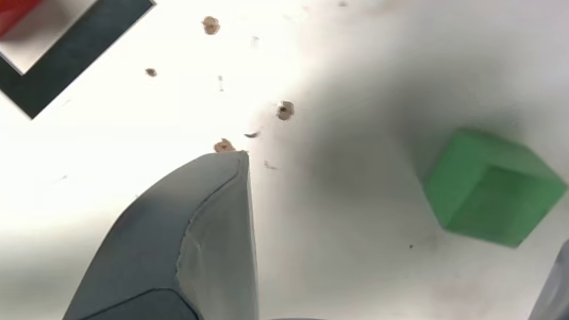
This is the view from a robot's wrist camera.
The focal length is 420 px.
Would a 10 centimetres slot accommodate the green cube at column 492, row 186 widthwise?
Answer:
Yep.
What depth would a depth sensor at the camera report for the green cube at column 492, row 186, in centimetres? Say it as you would aloud.
Answer:
Nineteen centimetres.
